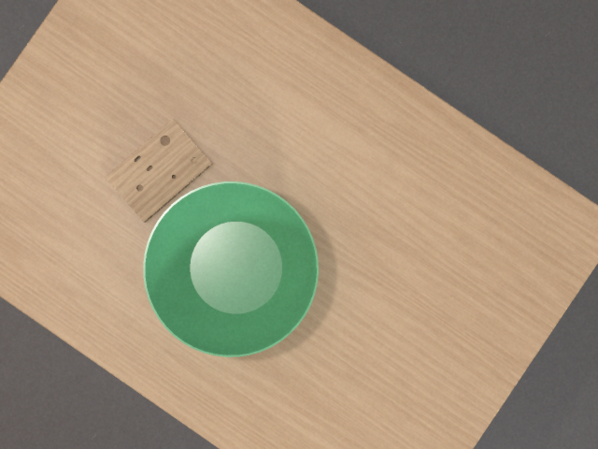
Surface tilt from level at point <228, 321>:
48°
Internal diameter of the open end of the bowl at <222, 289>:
0.213 metres
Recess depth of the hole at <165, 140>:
0.008 metres
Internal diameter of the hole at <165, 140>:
0.014 metres
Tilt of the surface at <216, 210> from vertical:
39°
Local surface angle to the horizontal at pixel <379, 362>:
0°
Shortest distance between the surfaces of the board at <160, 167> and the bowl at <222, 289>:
0.044 metres
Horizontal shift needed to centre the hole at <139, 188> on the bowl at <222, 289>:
0.168 metres
